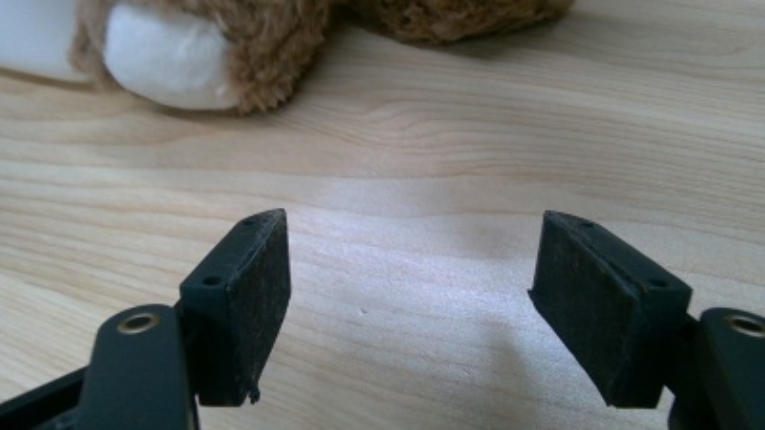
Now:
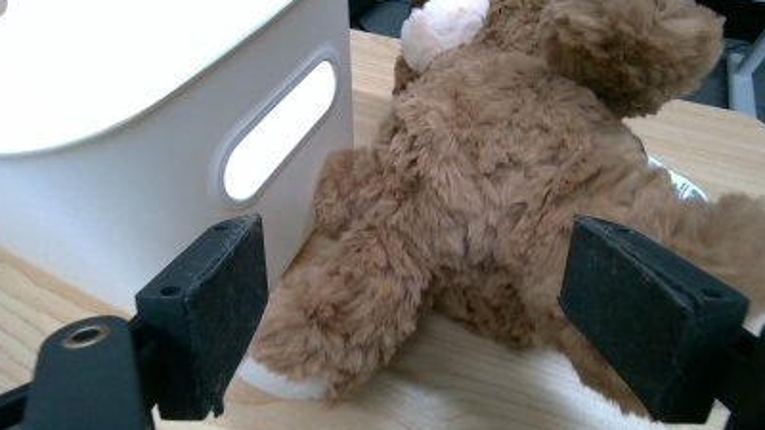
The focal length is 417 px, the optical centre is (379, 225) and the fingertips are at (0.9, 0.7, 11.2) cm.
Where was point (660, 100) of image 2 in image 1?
out of view
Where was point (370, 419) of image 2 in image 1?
[302, 139]
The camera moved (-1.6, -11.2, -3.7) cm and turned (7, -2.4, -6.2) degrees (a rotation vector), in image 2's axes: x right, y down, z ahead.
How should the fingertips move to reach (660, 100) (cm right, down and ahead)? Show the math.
In image 1: out of view, so can't triangulate
Depth ≈ 16.3 cm
Right of the camera = (x − centre x) × depth / focal length = (660 − 379) × 16.3 / 417 = 11.0 cm
Down from the camera = (y − centre y) × depth / focal length = (100 − 225) × 16.3 / 417 = -4.9 cm
Offset = (right, down, depth) − fingertips = (11.0, -4.9, 16.3) − (0.9, 0.7, 11.2) = (10.1, -5.6, 5.1) cm
Would the fingertips close on that exact spot? no
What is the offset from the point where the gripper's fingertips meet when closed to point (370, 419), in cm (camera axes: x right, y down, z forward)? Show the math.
In image 1: (302, 139)
Lens distortion: small
Without the rotation = (302, 139) rotated by (-7, 2.4, 6.2) degrees = (328, 185)
Disparity in y = 185 − 419 = -234 px
Pixels from centre = 185 − 225 = -40 px
Depth = (focal length × move down − pixels from centre × move ahead) / disparity = (417 × (-11.2) − (-40) × (-3.7)) / (-234) = (-4670.4 − 148) / (-234) = -4818.4 / (-234) = 20.6 cm
Right of the camera = (x − centre x) × depth / focal length = (370 − 379) × 20.6 / 417 = -0.4 cm
Down from the camera = (y − centre y) × depth / focal length = (419 − 225) × 20.6 / 417 = 9.6 cm
Offset = (right, down, depth) − fingertips = (-0.4, 9.6, 20.6) − (0.9, 0.7, 11.2) = (-1.3, 8.9, 9.4) cm
Would the fingertips close on that exact spot? no
